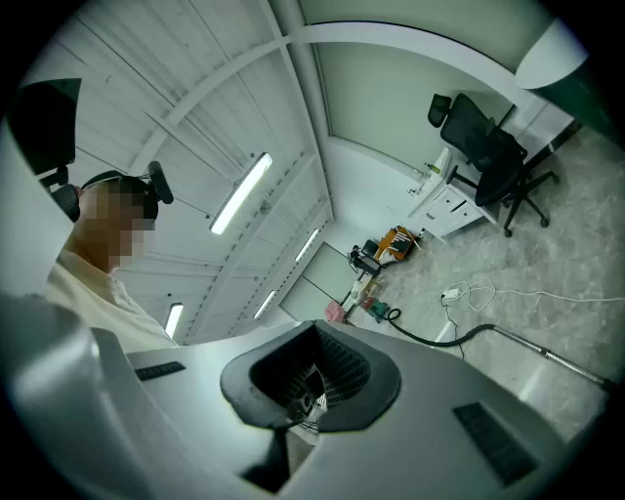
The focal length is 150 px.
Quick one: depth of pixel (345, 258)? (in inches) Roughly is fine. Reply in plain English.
From where the picture was taken, pixel (345, 258) is about 235 in away.

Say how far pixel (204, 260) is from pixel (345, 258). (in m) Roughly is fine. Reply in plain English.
The vector from pixel (204, 260) to pixel (345, 258) has a length of 4.98 m.

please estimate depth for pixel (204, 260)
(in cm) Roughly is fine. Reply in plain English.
The distance from the camera to pixel (204, 260) is 205 cm.

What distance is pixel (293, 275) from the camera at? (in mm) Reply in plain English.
Pixel (293, 275) sits 6120 mm from the camera.

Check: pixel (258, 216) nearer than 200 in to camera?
Yep

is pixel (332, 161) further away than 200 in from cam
Nope

